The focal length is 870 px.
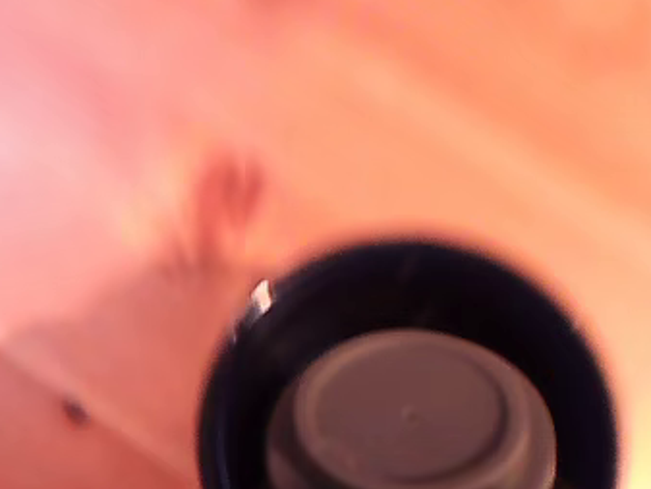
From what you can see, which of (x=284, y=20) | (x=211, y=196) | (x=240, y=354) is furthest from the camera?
(x=284, y=20)

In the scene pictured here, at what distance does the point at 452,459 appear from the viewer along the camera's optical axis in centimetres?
10.1

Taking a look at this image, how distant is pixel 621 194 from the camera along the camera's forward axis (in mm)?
281

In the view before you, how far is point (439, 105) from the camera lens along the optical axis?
288 millimetres

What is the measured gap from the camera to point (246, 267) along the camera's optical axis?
0.879ft

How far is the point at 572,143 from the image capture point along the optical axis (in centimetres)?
28.6

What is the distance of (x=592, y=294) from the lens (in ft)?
0.888

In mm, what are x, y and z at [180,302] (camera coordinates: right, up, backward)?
(-43, -17, -264)

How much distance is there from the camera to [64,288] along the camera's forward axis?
26.3cm

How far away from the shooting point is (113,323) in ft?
0.855

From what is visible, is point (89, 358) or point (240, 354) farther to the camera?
point (89, 358)

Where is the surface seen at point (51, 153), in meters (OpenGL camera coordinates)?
(-0.084, 0.028, -0.276)

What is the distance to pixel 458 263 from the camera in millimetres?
180

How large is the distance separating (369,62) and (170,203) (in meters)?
0.081

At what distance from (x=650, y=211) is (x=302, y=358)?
0.485 ft

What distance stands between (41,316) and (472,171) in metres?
0.140

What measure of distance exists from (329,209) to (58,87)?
0.306 feet

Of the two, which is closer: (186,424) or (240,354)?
(240,354)

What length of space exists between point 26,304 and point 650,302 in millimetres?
190

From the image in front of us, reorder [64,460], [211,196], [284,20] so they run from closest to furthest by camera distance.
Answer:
[64,460]
[211,196]
[284,20]

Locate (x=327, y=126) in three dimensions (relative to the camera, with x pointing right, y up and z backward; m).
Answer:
(0.001, 0.038, -0.284)

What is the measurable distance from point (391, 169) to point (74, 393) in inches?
4.64

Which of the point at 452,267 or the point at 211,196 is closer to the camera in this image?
the point at 452,267
